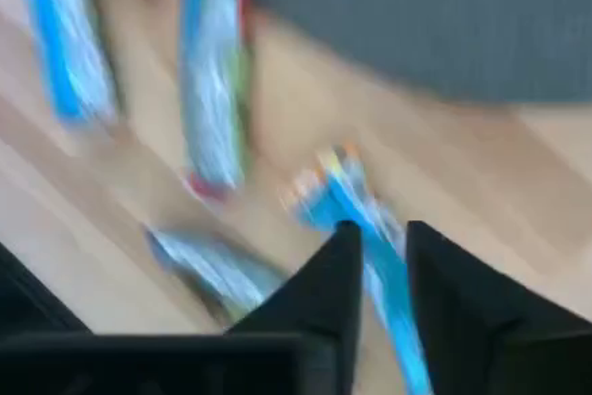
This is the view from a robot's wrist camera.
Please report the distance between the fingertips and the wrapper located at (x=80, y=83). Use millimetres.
About 186 mm

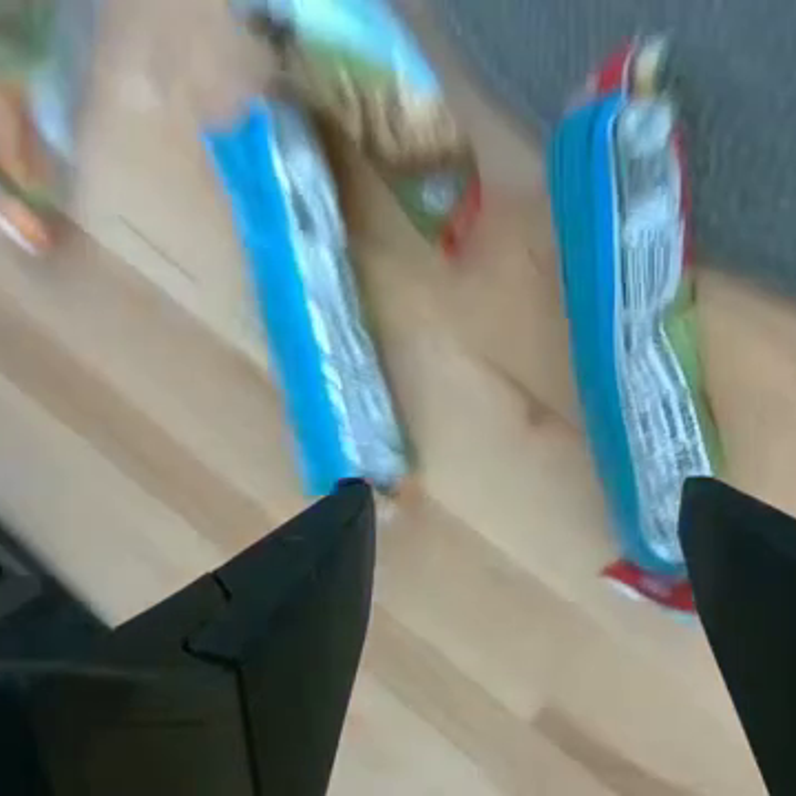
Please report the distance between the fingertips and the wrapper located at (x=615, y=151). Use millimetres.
About 79 mm

